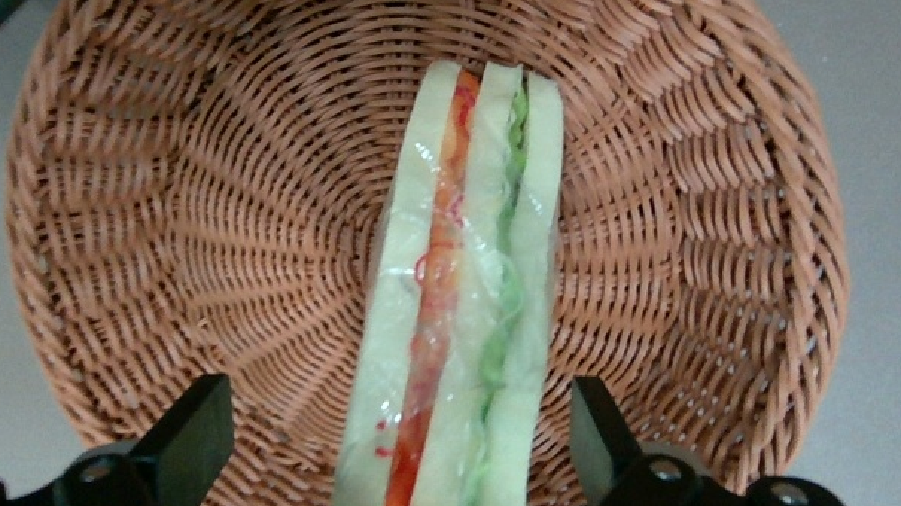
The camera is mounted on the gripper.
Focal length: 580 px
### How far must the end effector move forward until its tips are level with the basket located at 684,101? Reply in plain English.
Still 4.1 cm.

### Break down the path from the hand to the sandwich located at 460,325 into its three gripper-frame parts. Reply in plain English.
1.5 cm to the right, 2.2 cm up and 1.1 cm back in the hand's frame.

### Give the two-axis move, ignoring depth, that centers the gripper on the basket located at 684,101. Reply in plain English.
Correction is 9.0 cm to the right and 7.9 cm up.

